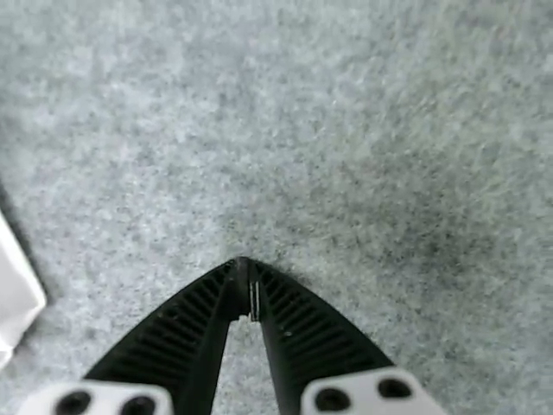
From where this photo was taken, how far away is the surface at (x=32, y=278), in mm? Reply in plain English. Along the camera's viewing axis, the surface at (x=32, y=278) is 115 mm out.
From where this photo was taken, how far away is the surface at (x=109, y=190), in mm? Reply in plain English. Along the camera's viewing axis, the surface at (x=109, y=190) is 108 mm out.
From where this photo was taken, how far away is the surface at (x=119, y=18), in mm? Reply in plain English. Along the camera's viewing axis, the surface at (x=119, y=18) is 94 mm out.
